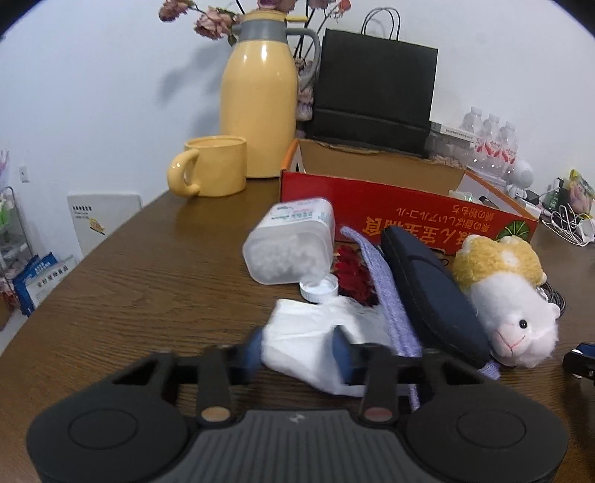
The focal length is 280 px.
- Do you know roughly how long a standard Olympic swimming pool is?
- 50 metres
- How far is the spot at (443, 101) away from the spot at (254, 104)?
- roughly 50.4 centimeters
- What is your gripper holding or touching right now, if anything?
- Possibly the white cloth or tissue
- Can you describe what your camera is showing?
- My black gripper is over a dark wooden table with a white cloth or tissue, a clear plastic container, a dark case, a yellow-and-white plush toy, a red box, and a yellow mug and jug near a black paper bag.
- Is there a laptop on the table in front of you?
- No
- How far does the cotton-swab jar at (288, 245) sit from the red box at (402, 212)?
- roughly 13.2 centimeters
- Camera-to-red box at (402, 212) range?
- roughly 26.0 centimeters
